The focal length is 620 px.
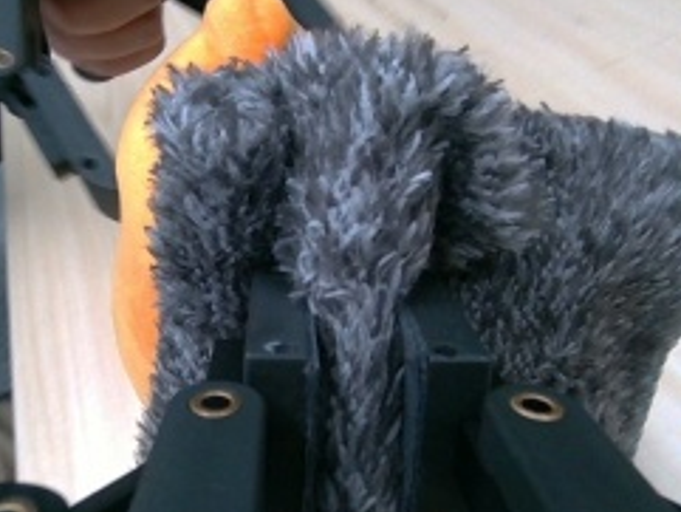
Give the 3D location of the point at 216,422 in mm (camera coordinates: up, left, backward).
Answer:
(-17, 13, -62)

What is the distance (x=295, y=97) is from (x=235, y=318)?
0.032 metres

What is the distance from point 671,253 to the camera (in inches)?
3.96

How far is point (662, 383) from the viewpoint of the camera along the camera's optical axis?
0.699ft

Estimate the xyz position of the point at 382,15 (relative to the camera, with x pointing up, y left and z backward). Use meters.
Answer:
(0.157, -0.027, -0.408)

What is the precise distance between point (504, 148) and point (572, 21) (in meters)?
0.327

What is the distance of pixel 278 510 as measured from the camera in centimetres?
7.5

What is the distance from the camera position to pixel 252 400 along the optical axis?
66mm

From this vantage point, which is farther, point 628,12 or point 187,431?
point 628,12

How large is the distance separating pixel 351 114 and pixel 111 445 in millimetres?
190

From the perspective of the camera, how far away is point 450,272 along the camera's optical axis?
0.095m

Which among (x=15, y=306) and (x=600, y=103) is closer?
(x=15, y=306)

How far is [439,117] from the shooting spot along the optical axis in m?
0.083

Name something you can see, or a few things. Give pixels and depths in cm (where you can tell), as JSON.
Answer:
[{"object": "grey fabric", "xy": [555, 230], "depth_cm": 9.6}, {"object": "orange plush", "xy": [137, 205]}]

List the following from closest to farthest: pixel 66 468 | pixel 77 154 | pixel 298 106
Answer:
pixel 298 106
pixel 77 154
pixel 66 468

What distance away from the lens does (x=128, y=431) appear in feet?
0.741

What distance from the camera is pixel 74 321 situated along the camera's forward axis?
26.6 cm

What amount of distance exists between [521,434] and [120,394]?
0.675 feet
